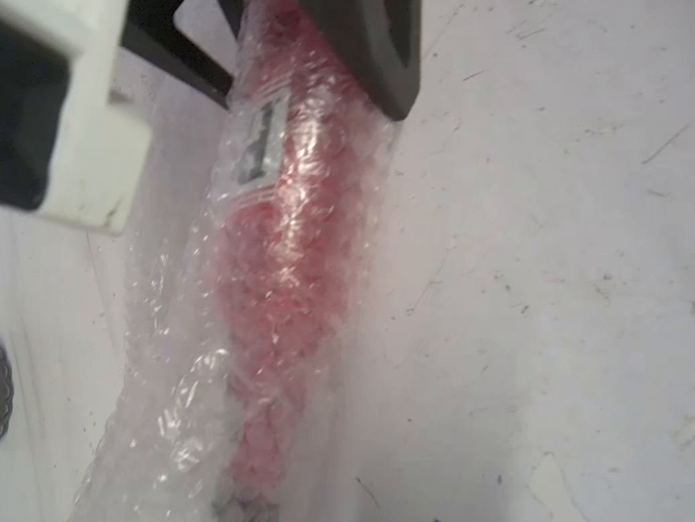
distance from camera to the spot at pixel x=262, y=272 (cm)? Digits only.
=> 14.5
What's the distance from my viewpoint to the spot at pixel x=396, y=163 (cm)? Digits only.
=> 19.9
The spot at pixel x=331, y=13 vs the spot at pixel x=344, y=367: is the first one nearer the camera?
=> yep
I need to know: is the spot at pixel x=314, y=519 over 42 centimeters from the camera?
=> nope
Assess if the spot at pixel x=264, y=318 is at a larger distance from the camera than the spot at pixel x=448, y=333.
=> nope
